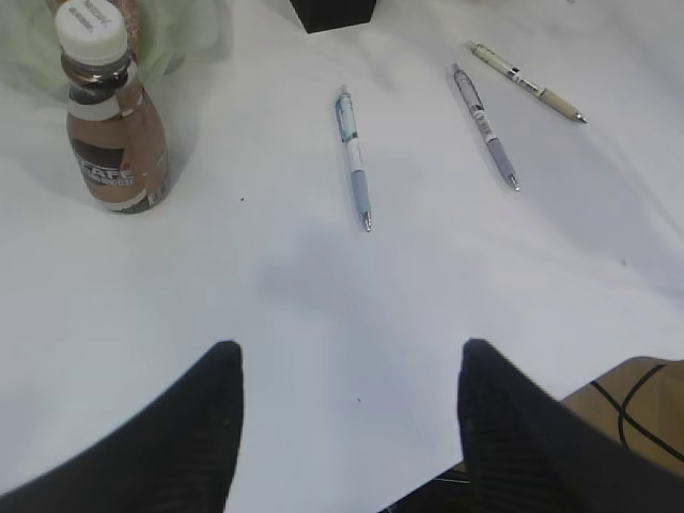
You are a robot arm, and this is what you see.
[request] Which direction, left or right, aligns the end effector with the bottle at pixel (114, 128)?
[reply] left
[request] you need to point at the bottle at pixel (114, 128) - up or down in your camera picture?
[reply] up
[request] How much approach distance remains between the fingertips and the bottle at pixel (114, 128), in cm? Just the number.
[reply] 21
